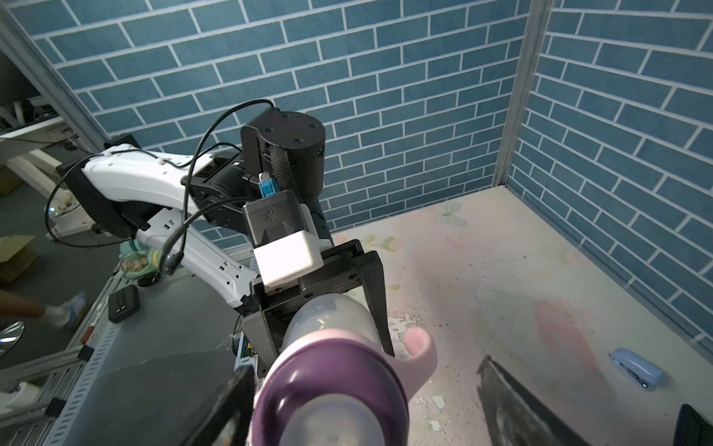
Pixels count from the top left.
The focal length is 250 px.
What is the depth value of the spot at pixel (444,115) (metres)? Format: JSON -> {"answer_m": 0.70}
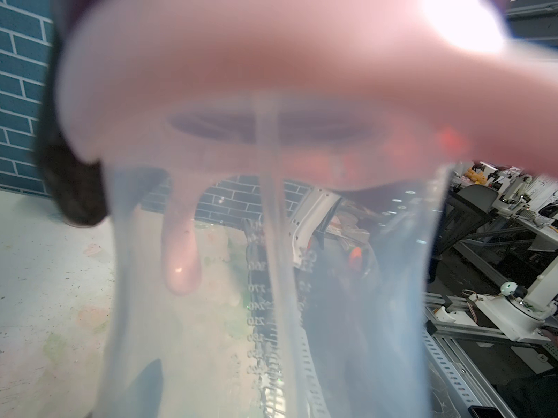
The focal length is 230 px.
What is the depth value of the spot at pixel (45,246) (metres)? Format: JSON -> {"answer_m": 0.45}
